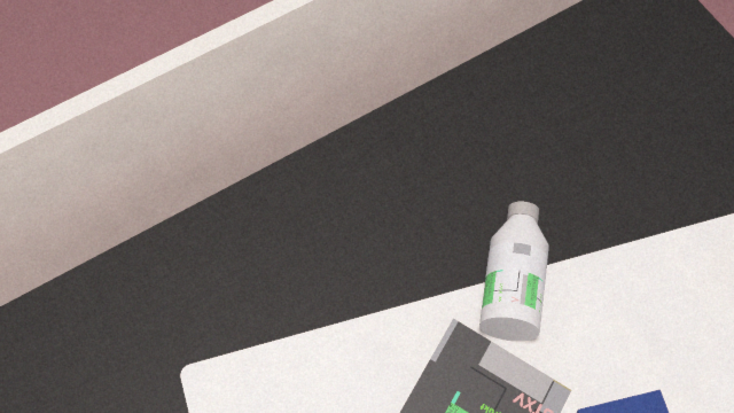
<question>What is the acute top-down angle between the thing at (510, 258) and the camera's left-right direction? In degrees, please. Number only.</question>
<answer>80</answer>
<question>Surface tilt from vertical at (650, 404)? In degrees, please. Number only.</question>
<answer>90</answer>
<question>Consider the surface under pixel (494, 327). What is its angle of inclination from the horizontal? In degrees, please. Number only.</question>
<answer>90</answer>
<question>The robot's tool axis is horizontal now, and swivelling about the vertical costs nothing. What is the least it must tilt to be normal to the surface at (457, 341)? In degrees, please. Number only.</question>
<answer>80</answer>
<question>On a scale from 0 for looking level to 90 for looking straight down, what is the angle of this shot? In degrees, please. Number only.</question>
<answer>62</answer>
